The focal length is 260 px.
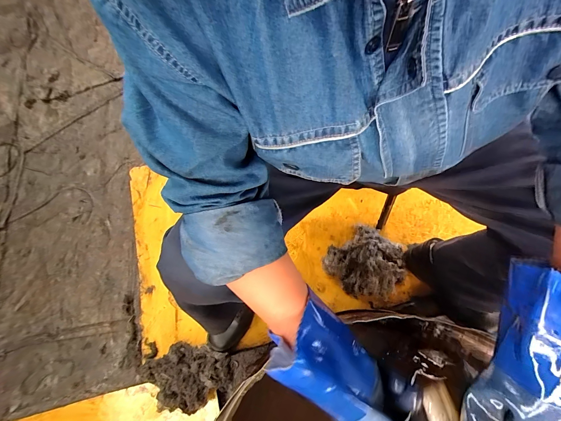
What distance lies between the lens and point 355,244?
71.7 cm

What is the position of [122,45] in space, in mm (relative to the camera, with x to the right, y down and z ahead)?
(-107, -113, 178)

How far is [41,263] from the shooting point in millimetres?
733

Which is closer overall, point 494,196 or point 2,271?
point 494,196

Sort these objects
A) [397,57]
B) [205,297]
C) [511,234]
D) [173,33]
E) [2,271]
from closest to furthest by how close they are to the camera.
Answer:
[173,33]
[397,57]
[205,297]
[511,234]
[2,271]

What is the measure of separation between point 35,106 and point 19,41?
28.0cm

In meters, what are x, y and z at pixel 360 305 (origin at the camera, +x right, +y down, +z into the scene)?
(0.214, 0.253, 0.699)

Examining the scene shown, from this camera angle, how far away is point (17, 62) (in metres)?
0.689

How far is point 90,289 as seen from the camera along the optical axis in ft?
2.402

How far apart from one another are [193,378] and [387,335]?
1.586 feet

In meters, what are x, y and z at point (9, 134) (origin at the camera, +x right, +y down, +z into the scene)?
(-0.603, -0.170, 0.583)

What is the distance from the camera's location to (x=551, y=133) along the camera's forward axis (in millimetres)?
258

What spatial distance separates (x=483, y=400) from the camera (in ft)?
0.839

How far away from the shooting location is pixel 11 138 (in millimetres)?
597

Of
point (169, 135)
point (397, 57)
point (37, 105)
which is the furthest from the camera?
point (37, 105)

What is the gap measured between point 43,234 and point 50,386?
403 millimetres

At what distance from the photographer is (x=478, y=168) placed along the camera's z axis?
38.8 cm

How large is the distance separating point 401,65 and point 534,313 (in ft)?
0.788

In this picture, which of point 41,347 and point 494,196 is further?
point 41,347

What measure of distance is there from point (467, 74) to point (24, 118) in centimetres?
86.2

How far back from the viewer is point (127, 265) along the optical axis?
0.752m

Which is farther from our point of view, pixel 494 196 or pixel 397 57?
pixel 494 196

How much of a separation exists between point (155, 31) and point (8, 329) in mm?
992
